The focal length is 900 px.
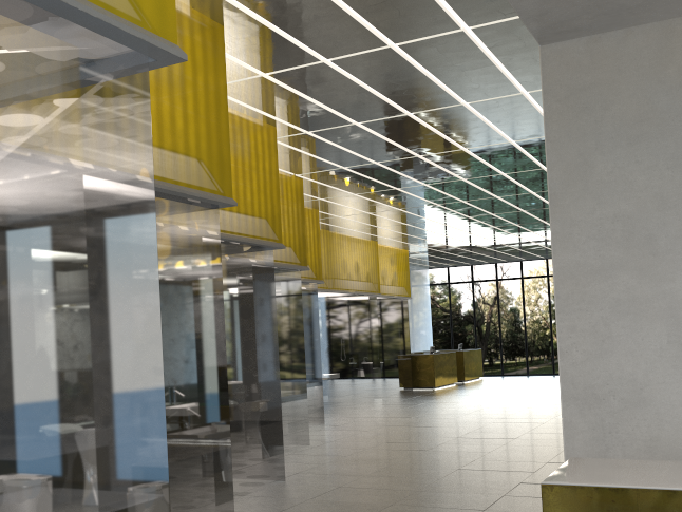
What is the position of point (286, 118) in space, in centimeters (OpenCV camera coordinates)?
(-89, -221, 1498)

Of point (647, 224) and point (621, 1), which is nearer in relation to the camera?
point (621, 1)

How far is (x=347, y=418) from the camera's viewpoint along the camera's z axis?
2663 cm

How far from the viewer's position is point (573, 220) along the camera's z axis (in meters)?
10.5

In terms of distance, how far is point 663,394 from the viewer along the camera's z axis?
10.1m

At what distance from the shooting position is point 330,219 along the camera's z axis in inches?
1095

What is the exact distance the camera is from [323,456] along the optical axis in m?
18.1

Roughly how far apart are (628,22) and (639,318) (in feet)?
9.77

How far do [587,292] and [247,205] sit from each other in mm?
5619

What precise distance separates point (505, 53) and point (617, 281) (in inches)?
152

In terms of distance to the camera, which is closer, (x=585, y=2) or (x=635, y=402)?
(x=585, y=2)

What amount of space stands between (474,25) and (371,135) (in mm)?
5510

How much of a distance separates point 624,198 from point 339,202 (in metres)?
14.6

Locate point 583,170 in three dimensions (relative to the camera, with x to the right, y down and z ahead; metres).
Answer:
(2.44, -0.87, 10.47)

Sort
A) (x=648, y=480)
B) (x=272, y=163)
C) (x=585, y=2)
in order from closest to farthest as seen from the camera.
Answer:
(x=648, y=480)
(x=585, y=2)
(x=272, y=163)

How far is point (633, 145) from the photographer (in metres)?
10.3

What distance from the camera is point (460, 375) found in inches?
1757

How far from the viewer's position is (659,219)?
1019cm

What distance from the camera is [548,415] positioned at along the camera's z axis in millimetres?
26192

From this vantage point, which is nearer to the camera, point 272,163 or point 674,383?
point 674,383

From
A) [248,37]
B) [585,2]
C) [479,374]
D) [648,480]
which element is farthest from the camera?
[479,374]

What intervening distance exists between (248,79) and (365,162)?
695 centimetres

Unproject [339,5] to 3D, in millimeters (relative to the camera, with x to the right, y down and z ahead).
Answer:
(-53, -2692, 10262)
